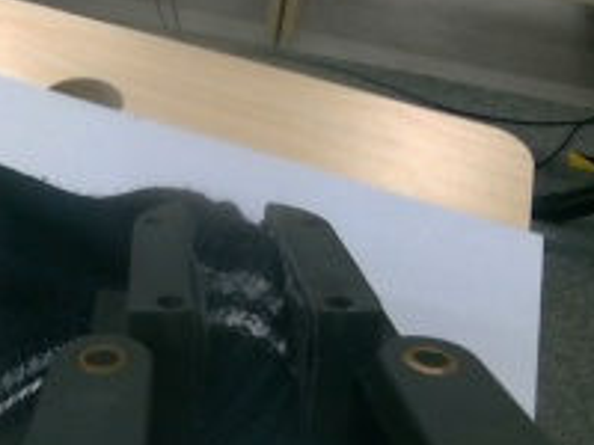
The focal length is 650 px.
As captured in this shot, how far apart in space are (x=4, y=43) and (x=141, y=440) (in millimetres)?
403

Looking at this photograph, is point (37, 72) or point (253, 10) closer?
point (37, 72)

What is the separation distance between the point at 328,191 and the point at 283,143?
62 millimetres

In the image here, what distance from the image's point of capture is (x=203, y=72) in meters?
0.40

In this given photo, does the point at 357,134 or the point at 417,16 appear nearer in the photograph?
the point at 357,134

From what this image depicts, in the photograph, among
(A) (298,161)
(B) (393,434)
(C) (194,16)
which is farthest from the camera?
(C) (194,16)

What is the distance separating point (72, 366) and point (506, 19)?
1911 millimetres

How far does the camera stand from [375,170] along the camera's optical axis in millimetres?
365

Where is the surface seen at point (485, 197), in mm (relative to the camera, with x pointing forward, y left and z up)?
(365, -96, 13)

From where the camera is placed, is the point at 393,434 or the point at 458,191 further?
the point at 458,191

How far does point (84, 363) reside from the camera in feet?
0.23

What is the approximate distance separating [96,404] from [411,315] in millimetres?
224

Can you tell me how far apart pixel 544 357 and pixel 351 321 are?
3.640 ft

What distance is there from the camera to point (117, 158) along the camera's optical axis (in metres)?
0.31

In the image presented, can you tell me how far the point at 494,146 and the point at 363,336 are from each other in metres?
0.33

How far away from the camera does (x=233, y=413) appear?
84 mm

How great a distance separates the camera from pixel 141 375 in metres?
0.07

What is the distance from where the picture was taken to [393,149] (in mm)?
380

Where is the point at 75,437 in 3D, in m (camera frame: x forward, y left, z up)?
(0.058, 0.021, -0.020)

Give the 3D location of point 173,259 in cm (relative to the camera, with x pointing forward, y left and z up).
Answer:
(9.0, 1.7, -0.5)

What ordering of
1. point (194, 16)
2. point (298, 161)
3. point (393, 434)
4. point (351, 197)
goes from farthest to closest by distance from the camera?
point (194, 16)
point (298, 161)
point (351, 197)
point (393, 434)

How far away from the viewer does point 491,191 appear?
368mm

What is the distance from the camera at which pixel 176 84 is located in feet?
1.28
